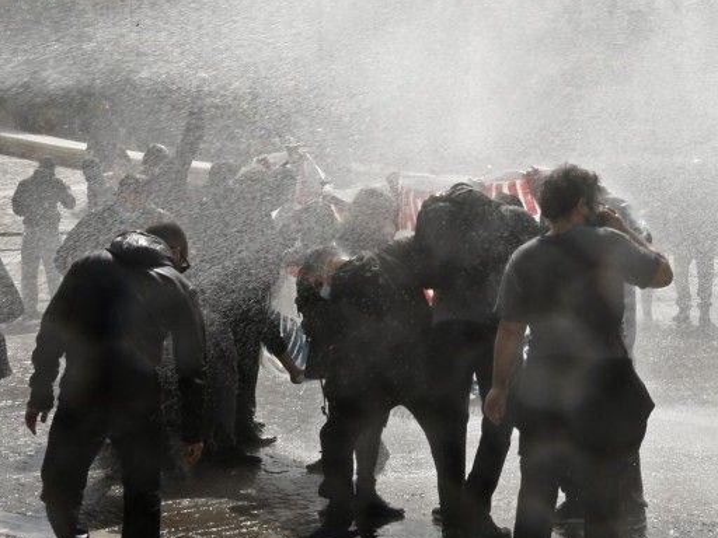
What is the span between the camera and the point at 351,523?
744 cm

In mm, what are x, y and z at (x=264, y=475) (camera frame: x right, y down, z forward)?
(-508, 1110, 9132)

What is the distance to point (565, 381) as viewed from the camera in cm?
621

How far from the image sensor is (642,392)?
6.24 metres

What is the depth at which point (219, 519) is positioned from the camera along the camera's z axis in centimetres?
803

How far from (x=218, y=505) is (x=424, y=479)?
1181 millimetres

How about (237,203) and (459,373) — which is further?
(237,203)

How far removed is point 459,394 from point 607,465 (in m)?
1.34

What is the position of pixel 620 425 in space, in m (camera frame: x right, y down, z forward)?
(0.95, 0.57, 6.16)

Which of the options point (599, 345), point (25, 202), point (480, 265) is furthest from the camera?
point (25, 202)

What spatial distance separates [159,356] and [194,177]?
18.3 m

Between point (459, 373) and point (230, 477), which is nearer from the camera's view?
point (459, 373)

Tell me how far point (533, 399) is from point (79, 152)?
2505cm

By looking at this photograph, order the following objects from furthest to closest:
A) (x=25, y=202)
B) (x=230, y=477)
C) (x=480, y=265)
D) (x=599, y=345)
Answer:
(x=25, y=202), (x=230, y=477), (x=480, y=265), (x=599, y=345)

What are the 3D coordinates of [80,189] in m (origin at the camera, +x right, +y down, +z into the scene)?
(-4.37, -1.24, 26.69)

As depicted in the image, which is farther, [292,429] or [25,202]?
[25,202]

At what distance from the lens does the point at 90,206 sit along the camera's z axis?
65.0 feet

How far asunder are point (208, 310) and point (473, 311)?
2815 mm

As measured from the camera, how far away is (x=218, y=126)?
3668 cm

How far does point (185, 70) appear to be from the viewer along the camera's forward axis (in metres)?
36.6

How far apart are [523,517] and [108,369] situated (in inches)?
64.7

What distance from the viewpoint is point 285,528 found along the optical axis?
7.81m

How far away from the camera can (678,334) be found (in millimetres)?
15734
